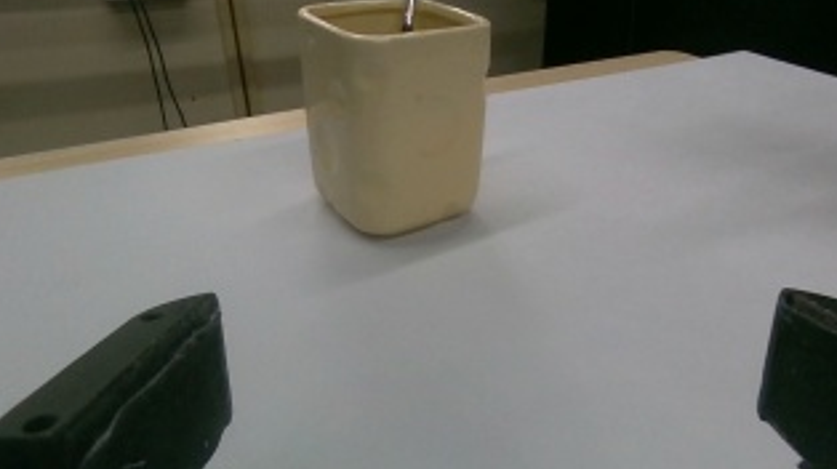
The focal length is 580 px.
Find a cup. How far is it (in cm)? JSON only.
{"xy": [393, 81], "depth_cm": 26.7}
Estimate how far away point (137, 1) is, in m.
1.23
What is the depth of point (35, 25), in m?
1.15
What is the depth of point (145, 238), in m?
0.32
